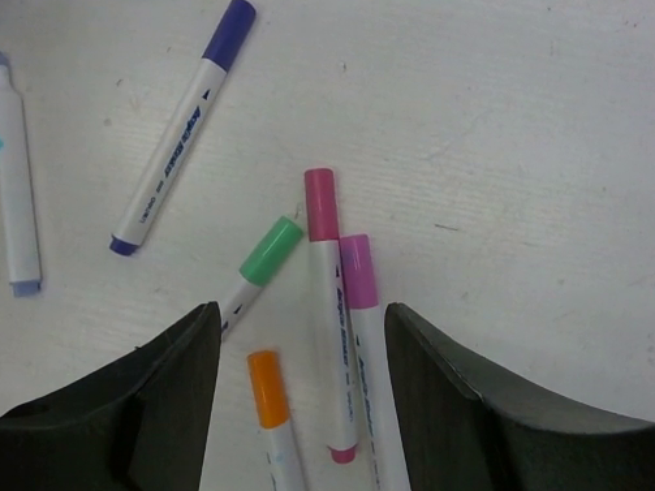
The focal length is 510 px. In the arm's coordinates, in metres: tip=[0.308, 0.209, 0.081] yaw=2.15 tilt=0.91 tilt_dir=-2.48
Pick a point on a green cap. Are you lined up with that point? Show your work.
Green cap: at (271, 252)
Spot straight below the gripper: (320, 280)
Error right in the picture ≈ -0.020 m
Error up in the picture ≈ 0.012 m
Picture right, in the arm's axes = (cos(yaw), sin(yaw)) = (cos(2.15), sin(2.15)) = (-0.547, 0.837)
Picture up, in the arm's axes = (-sin(yaw), cos(yaw)) = (-0.837, -0.547)
Move = error right · picture right + error up · picture up = -0.020 · (-0.547, 0.837) + 0.012 · (-0.837, -0.547) = (0.001, -0.023) m
New position = tip + move = (0.308, 0.209) + (0.001, -0.023) = (0.309, 0.186) m
Length of the move = √(0.001² + (-0.023)²) = 0.023 m
Lined up (within 0.02 m)? 0.023 ≥ 0.02, so no
